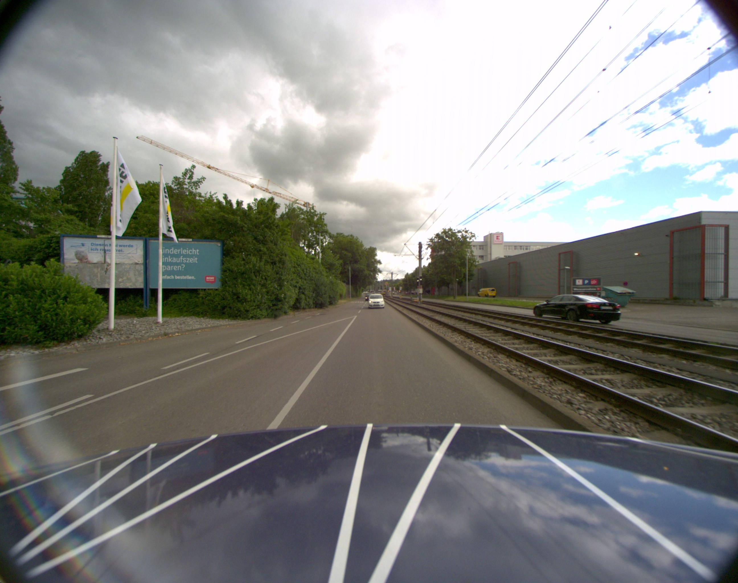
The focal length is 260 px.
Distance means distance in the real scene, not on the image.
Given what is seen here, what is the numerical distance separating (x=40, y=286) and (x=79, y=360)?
7.07 ft

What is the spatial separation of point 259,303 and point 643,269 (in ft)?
140

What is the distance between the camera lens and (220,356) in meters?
7.49

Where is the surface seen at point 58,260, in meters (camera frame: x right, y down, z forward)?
(-16.50, -1.78, 13.70)

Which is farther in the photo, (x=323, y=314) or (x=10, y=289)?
(x=323, y=314)

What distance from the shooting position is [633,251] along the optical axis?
3241 cm

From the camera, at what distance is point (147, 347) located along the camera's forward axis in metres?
8.42

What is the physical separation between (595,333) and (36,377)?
15.7 meters

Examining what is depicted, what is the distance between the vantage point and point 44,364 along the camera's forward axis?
6.39 metres

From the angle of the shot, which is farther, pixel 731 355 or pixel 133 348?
pixel 133 348

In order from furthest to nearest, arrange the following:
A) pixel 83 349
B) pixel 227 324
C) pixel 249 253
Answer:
pixel 249 253 → pixel 227 324 → pixel 83 349

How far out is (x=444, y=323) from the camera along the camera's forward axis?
1283cm

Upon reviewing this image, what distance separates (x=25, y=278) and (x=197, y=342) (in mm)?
4363

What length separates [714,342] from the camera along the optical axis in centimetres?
809

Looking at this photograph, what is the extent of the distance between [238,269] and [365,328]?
808 cm

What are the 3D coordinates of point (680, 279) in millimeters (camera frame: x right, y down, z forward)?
(32817, -1517, 27416)

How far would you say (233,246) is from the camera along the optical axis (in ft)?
48.8

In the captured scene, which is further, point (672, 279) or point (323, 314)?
point (672, 279)

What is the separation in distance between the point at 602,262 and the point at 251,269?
148 ft

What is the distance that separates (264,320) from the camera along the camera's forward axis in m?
15.5

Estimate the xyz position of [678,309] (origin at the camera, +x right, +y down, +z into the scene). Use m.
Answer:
(25.81, 1.24, 21.71)

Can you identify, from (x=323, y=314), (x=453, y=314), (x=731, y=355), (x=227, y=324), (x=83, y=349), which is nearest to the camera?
(x=731, y=355)

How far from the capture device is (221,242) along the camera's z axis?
14.8m
